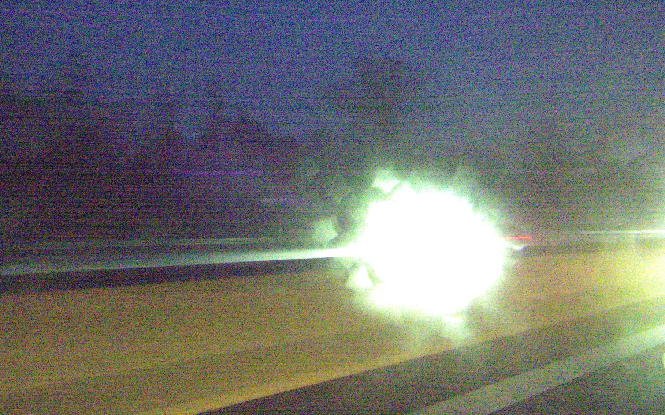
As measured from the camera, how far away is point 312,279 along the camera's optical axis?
3.43 meters

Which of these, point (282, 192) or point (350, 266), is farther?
point (282, 192)

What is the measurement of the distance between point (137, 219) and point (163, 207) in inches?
1281

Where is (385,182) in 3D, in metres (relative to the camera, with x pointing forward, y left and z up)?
(44.20, -6.48, 2.96)

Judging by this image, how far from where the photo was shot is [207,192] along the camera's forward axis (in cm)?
5269

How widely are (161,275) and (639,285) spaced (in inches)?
322

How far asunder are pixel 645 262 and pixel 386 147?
124 feet

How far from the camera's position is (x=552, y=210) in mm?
54609

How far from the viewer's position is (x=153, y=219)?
94.0 ft

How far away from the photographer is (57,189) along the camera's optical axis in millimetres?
45496

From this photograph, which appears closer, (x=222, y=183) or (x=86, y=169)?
(x=222, y=183)

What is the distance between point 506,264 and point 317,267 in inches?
108

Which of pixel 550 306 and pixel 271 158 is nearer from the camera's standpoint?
pixel 550 306

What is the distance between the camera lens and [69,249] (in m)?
17.5

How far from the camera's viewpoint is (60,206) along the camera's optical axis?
149 ft

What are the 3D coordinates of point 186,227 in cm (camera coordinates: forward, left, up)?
(2721, 1104, -147)

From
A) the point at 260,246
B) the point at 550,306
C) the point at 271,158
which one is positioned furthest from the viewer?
the point at 271,158

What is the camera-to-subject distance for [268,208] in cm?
6040

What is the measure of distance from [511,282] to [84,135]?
239 ft

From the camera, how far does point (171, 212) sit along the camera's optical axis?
5693 centimetres

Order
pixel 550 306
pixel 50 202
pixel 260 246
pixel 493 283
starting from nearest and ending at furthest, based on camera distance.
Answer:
pixel 493 283, pixel 550 306, pixel 260 246, pixel 50 202

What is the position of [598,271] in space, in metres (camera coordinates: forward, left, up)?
(6.24, -4.59, -1.06)

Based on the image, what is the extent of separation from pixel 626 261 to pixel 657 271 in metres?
1.34
